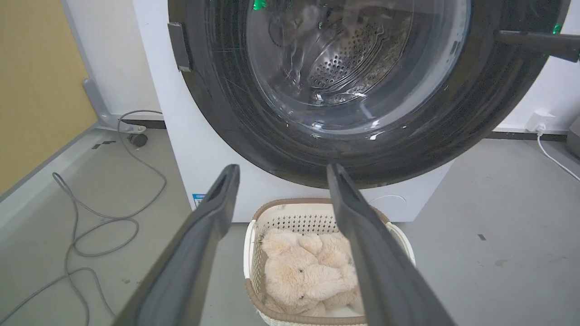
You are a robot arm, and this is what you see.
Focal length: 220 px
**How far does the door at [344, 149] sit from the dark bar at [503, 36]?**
0.284 m

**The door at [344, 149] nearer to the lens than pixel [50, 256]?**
yes

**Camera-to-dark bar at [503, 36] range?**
0.295 m

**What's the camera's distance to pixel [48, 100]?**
0.670 m

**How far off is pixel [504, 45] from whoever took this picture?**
0.301 m

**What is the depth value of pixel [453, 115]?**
0.374 m

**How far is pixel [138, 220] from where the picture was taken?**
0.620 m

